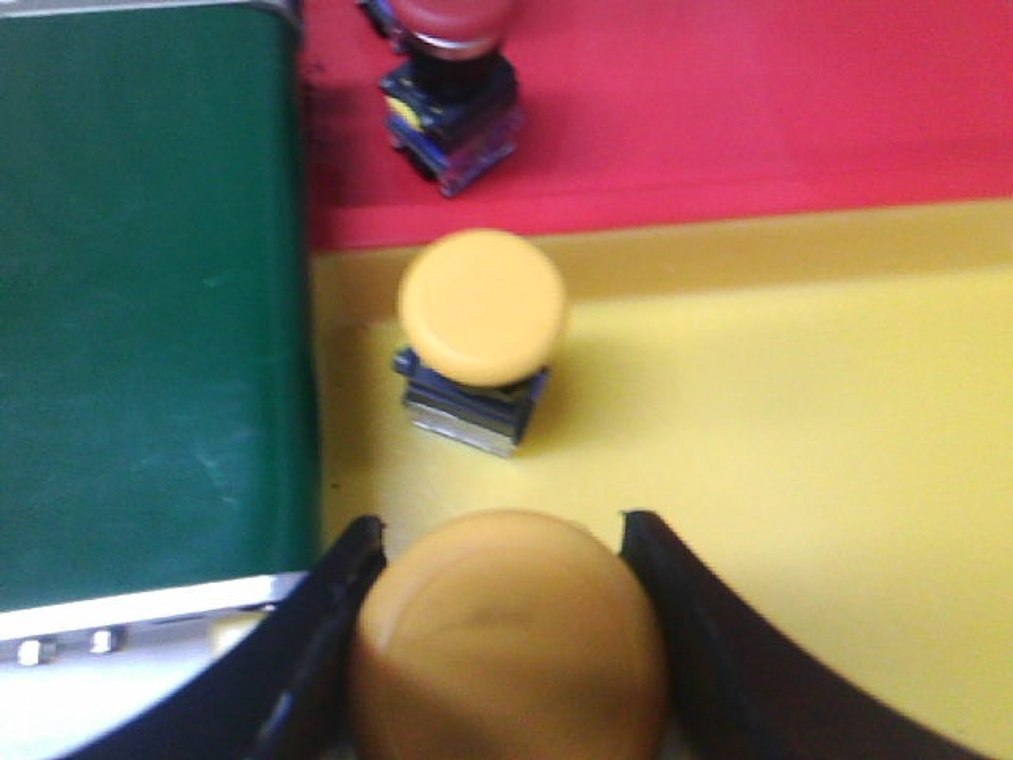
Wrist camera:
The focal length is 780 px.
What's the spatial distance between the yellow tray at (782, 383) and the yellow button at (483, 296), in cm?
The direct distance between the yellow tray at (782, 383) and the yellow button at (483, 296) works out to 12.8 cm.
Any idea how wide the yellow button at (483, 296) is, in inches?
The width across the yellow button at (483, 296) works out to 1.5 in.
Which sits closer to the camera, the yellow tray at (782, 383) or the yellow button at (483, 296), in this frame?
In the depth comparison of the yellow tray at (782, 383) and the yellow button at (483, 296), the closer one is the yellow button.
